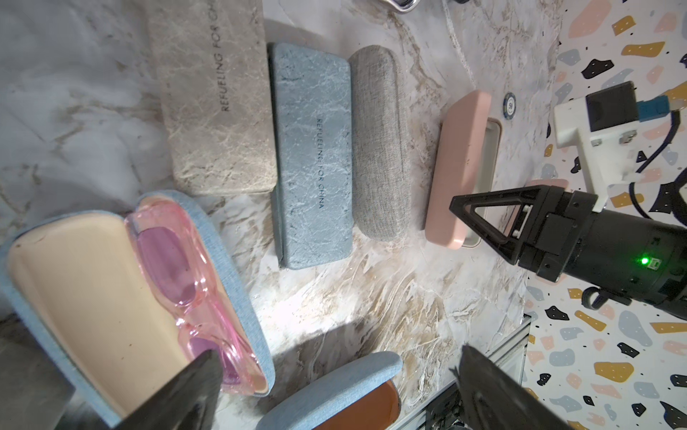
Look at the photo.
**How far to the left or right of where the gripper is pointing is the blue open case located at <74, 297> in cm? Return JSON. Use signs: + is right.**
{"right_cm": -14.2}

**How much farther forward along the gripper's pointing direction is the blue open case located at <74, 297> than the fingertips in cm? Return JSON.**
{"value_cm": 3.7}

